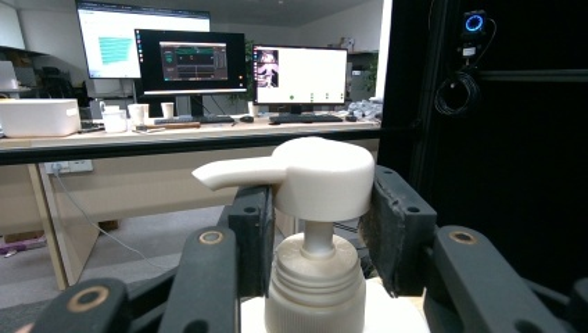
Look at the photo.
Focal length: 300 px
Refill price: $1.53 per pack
Distance from the ribbed collar near x=315, y=287 to point x=32, y=22, in metres?
~6.57 m
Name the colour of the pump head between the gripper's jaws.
White
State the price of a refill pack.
$1.53 per pack
Give me the direct distance from point x=78, y=72 to point x=282, y=122. (in metres)
~5.07 m
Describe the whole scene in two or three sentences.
In the foreground, the dark jaws of a gripper are on either side of a white pump dispenser with a spout pointing left. Behind it is a long desk with lit screens, keyboards, cups and a white box. On the right is a dark area with a small device that has a glowing blue ring and a coiled black cable below it.
What is the depth value of point x=78, y=72, in metres?
~5.04 m
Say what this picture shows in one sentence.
A dark gripper holds the white pump top of a dispenser, with a desk and several computer screens in the background.
Report the depth value at the ribbed collar near x=315, y=287. (in metres)
~0.09 m
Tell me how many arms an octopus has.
An octopus has eight arms.
